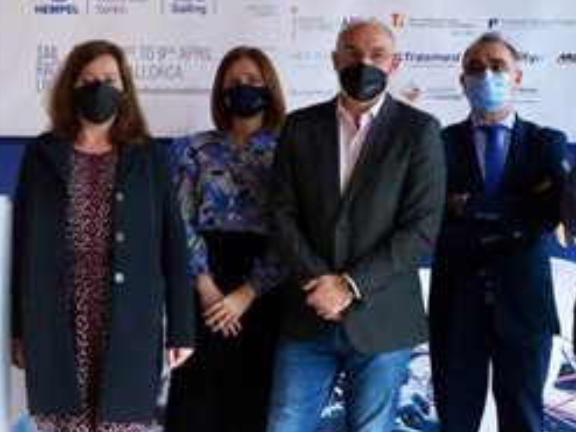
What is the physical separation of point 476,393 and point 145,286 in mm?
1080

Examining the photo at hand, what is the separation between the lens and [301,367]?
9.65 feet

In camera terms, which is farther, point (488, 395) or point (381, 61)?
point (488, 395)

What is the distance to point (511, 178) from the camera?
3141 mm

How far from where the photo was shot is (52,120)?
2846mm

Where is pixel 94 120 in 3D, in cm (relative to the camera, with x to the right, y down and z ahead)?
(-52, -26, 276)

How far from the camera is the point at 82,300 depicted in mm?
2780

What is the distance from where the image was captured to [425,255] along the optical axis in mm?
2923

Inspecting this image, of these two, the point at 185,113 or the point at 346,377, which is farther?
the point at 185,113

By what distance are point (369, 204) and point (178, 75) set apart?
4.00 ft

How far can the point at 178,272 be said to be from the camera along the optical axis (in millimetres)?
2835

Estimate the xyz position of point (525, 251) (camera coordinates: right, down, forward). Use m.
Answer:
(0.68, 0.10, 3.08)

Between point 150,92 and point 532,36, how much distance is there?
139 centimetres

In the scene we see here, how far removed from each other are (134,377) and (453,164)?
3.83 feet

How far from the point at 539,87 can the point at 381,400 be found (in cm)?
144

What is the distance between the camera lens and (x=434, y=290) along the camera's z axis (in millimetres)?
3185

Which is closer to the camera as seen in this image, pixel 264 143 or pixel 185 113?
pixel 264 143

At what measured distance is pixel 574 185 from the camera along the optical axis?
114 inches

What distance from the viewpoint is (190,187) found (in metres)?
3.11

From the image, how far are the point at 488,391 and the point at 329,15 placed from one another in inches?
56.8

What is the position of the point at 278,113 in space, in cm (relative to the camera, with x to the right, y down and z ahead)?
(-3, -31, 316)
